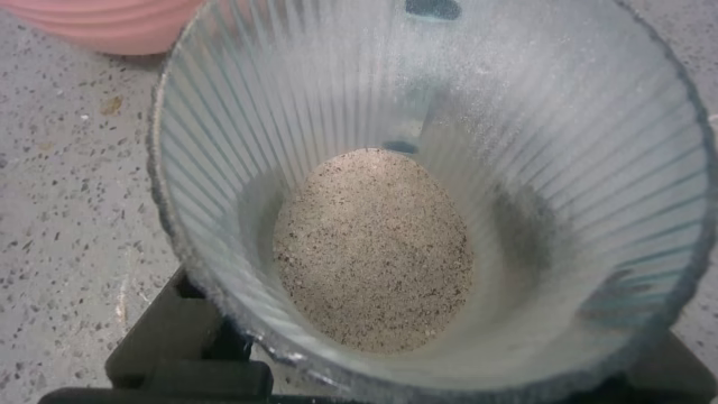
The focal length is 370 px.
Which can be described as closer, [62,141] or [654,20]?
[62,141]

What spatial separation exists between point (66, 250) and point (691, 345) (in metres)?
0.26

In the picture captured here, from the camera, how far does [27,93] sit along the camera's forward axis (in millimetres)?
183

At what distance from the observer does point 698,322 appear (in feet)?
0.48

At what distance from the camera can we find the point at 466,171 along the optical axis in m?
0.14

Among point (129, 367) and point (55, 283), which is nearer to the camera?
point (129, 367)

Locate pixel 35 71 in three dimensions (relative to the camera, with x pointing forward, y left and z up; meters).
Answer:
(0.189, 0.169, 0.071)

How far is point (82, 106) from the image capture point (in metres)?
0.18

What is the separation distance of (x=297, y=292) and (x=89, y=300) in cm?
8.4

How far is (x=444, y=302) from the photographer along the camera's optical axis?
0.14m

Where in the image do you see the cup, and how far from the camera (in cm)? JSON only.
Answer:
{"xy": [432, 192], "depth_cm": 15.9}

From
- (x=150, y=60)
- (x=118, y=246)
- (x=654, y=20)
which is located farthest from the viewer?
(x=654, y=20)

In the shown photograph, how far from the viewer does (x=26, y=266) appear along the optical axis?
148 millimetres

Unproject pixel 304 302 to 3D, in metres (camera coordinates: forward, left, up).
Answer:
(0.141, 0.020, -0.037)

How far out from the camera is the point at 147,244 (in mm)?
153

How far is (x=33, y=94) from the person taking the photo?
183 mm

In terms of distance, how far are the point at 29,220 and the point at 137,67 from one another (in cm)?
9.2

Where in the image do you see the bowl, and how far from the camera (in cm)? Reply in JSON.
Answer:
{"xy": [107, 23], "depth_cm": 14.5}

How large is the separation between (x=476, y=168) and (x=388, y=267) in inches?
2.04
